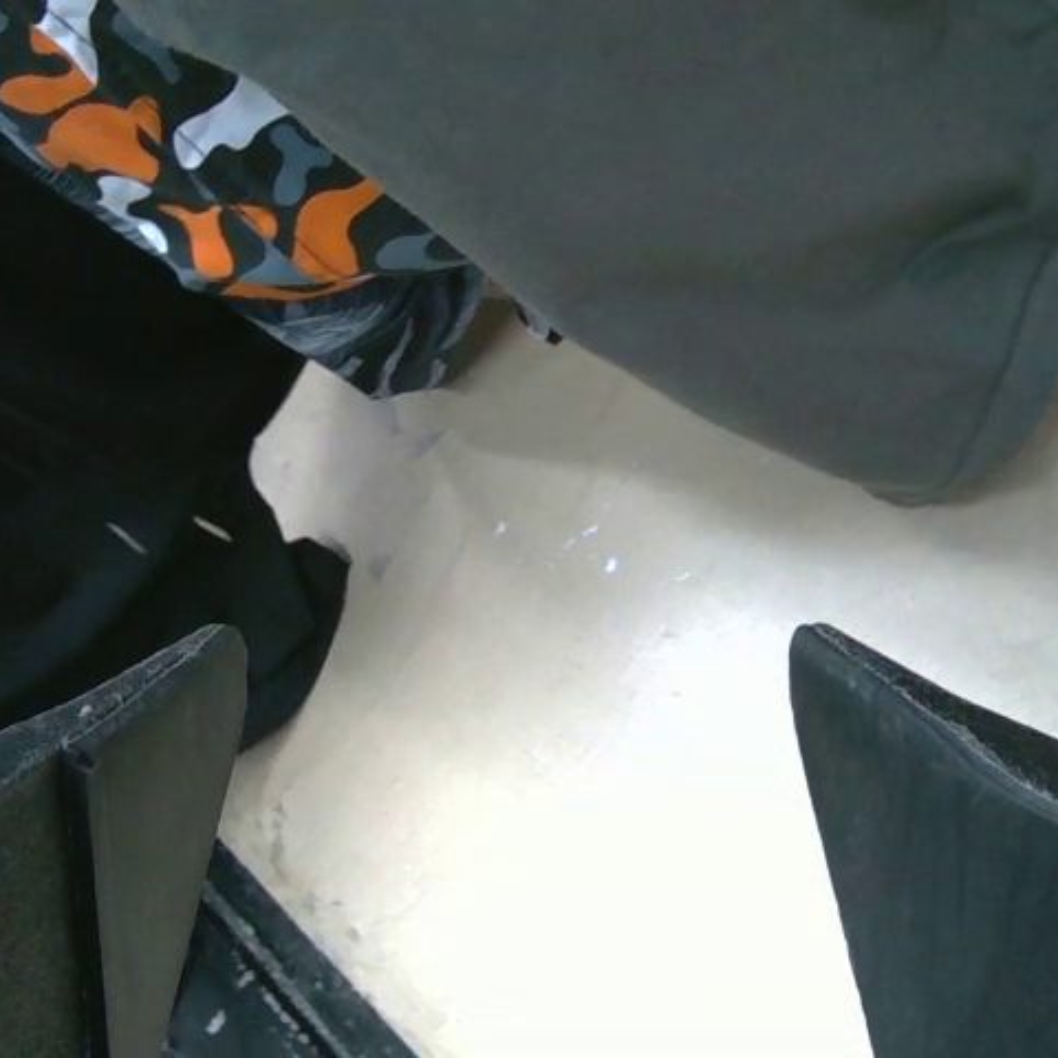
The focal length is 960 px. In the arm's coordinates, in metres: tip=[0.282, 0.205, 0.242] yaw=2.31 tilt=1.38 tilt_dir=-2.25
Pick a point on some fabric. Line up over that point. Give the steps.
Fabric: pixel (810, 199)
Where the gripper would land: (951, 822)
Offset right in the image ≈ 0.027 m (as if seen from straight overhead; perspective puts the point's pixel left of the landing spot)
Offset up in the image ≈ 0.148 m
Image right, in the arm's axes = (cos(yaw), sin(yaw)) = (cos(2.31), sin(2.31)) = (-0.674, 0.739)
Image up, in the arm's axes = (-sin(yaw), cos(yaw)) = (-0.739, -0.674)
Move = offset right × image right + offset up × image up = 0.027 × (-0.674, 0.739) + 0.148 × (-0.739, -0.674) = (-0.128, -0.080) m
Target = tip + move = (0.282, 0.205) + (-0.128, -0.080) = (0.154, 0.125) m
Distance to move = √((-0.128)² + (-0.080)²) = 0.151 m
Lined up before the move (within 0.02 m)? 0.151 ≥ 0.02, so no
